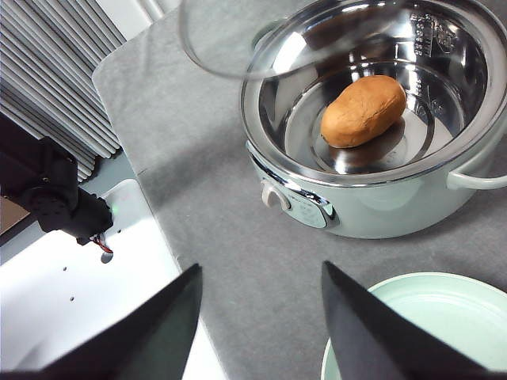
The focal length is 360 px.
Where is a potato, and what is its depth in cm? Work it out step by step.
Position in the image: (370, 104)
Edge pixels: (342, 91), (382, 133)
Apparent size = sqrt((382 - 342)^2 + (133 - 91)^2) = 58 px
Actual size ≈ 6.0 cm
Depth = focal length * actual size / apparent size = 360 * 6.0 / 58 = 37.2 cm
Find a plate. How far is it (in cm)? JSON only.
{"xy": [460, 309], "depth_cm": 32.9}
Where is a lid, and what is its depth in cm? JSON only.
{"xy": [224, 33], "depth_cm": 64.4}
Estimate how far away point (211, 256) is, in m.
0.446
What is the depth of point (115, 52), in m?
0.728
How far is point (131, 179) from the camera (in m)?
0.553
